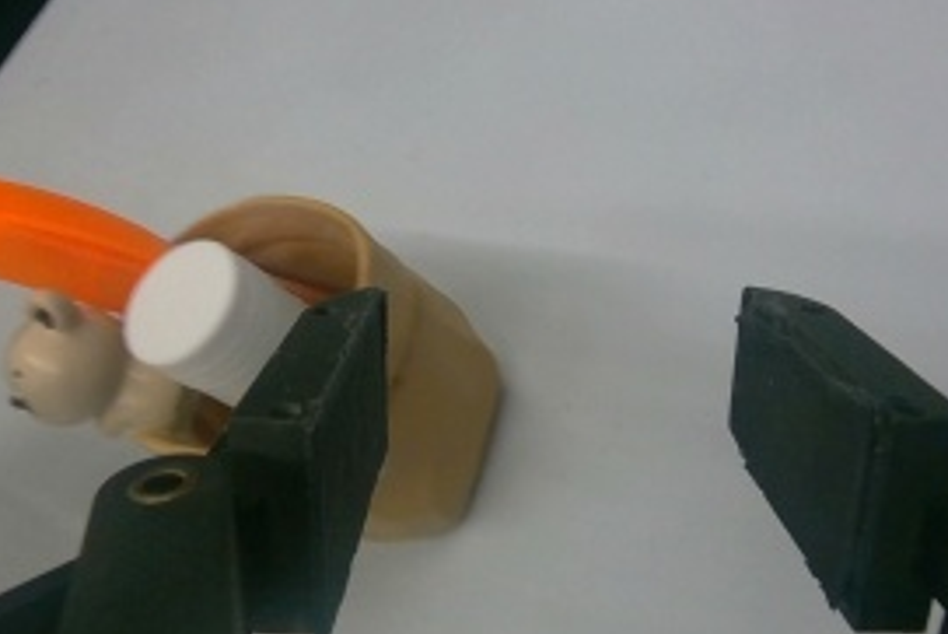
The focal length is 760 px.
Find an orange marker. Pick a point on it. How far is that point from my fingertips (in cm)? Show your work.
Where the fingertips would meet: pixel (555, 344), depth ≈ 11.2 cm
Orange marker: pixel (36, 239), depth ≈ 15.4 cm
Ahead = object depth - fingertip depth = 15.4 - 11.2 = 4.2 cm
Right of the fingertips ≈ -10.2 cm
Down from the fingertips ≈ -1.9 cm
Total distance = sqrt(ahead^2 + right^2 + down^2) = sqrt(4.2^2 + (-10.2)^2 + (-1.9)^2) = 11.2 cm
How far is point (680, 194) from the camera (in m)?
0.23
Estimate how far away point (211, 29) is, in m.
0.40
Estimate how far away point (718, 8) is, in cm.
25.3
